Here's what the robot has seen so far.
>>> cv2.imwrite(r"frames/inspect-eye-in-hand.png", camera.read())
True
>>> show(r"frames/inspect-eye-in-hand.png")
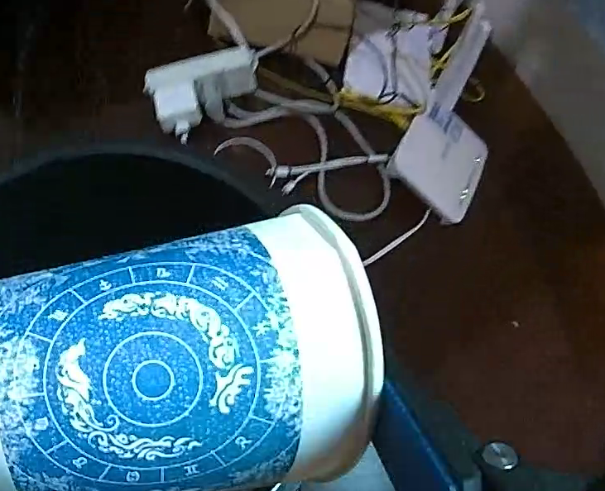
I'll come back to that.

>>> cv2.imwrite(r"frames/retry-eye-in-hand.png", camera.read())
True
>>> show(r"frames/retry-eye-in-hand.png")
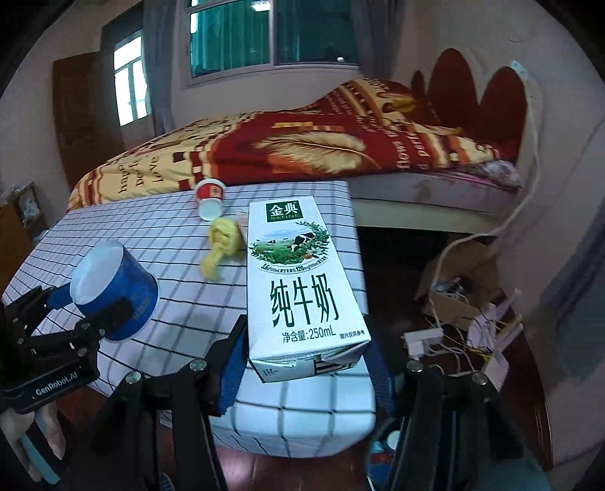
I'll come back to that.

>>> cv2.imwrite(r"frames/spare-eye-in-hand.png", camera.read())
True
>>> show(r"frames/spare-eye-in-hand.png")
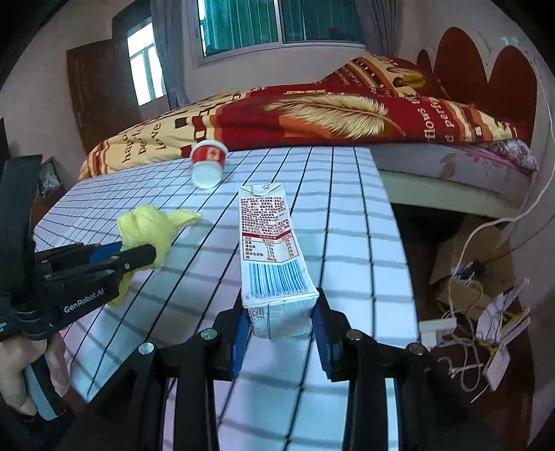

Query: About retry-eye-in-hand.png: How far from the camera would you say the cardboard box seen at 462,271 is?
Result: 82.2 cm
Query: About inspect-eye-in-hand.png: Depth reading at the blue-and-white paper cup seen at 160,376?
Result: 8.6 cm
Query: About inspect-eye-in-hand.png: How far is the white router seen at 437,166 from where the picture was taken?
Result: 59.8 cm
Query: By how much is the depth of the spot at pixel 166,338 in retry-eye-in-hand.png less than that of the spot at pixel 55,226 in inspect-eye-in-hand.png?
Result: 7.3 cm
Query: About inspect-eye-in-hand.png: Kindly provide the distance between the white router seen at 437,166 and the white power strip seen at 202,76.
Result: 30.3 cm
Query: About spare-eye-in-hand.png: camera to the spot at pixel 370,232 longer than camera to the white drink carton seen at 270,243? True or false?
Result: true
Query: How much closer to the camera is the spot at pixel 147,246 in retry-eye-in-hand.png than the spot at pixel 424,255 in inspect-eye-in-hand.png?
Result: 18.6 cm
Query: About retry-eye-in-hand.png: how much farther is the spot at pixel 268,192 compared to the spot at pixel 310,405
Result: 35.3 cm
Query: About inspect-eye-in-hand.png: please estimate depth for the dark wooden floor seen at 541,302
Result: 58.0 cm
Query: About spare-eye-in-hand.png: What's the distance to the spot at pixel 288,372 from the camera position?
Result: 12.4 cm
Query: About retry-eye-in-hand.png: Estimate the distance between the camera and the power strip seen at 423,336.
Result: 63.7 cm
